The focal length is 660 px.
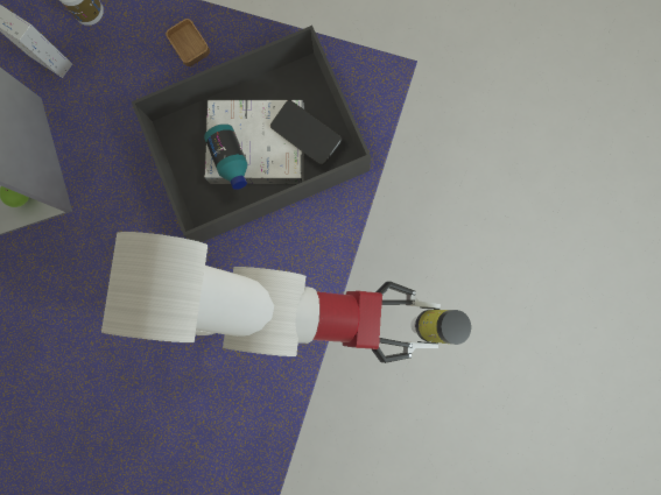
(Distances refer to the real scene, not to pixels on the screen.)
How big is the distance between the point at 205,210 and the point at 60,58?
460mm

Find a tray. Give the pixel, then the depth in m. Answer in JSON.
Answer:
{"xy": [188, 42], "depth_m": 1.458}

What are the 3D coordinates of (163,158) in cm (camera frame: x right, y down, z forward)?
(-35.4, -18.8, 138.3)

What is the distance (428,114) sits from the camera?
7.511 feet

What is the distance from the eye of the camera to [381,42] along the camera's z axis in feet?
7.636

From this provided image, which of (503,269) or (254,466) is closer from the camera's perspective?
(254,466)

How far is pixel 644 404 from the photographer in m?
2.148

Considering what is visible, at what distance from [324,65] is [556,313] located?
50.28 inches

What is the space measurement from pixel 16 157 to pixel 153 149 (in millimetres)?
252

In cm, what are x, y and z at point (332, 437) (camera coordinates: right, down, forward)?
(0.7, 62.4, 216.5)

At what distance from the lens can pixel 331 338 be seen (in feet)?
3.185

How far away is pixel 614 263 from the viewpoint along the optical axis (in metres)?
2.206

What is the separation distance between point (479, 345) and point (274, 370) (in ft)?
3.361

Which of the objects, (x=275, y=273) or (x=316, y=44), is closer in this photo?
(x=275, y=273)

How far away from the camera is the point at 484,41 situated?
7.598 ft

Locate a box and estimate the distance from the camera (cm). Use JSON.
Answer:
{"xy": [257, 142], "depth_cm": 136.2}

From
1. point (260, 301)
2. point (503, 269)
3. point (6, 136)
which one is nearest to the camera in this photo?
point (260, 301)

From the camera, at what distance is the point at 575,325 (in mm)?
2185

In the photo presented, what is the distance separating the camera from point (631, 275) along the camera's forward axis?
220.0 cm
